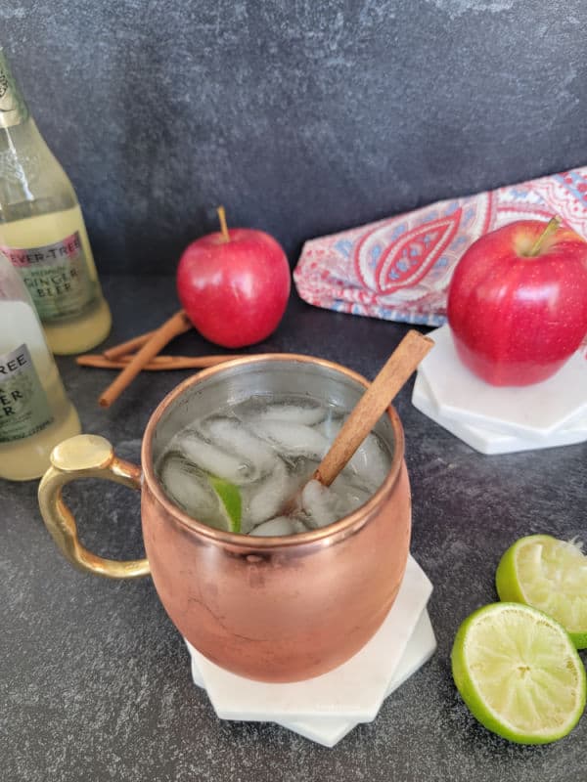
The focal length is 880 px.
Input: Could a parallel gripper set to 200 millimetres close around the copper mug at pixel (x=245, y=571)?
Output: yes
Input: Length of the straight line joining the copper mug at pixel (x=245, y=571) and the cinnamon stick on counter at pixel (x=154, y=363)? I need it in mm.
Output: roughly 263 millimetres
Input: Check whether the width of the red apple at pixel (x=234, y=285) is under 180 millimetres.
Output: yes
